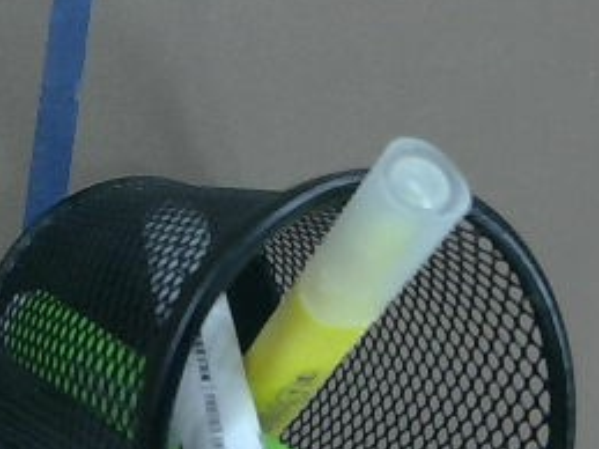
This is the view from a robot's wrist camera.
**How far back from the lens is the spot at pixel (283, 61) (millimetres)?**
The camera is 285 millimetres from the spot at pixel (283, 61).

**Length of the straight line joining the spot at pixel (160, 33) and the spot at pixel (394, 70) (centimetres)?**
About 7.4 centimetres apart.

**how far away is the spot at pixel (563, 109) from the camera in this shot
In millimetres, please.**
The depth is 343 millimetres.

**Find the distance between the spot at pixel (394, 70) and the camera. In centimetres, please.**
Somewhere near 30.5 centimetres.

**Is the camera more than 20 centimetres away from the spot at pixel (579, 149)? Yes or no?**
Yes

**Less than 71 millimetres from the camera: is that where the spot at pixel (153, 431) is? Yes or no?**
No

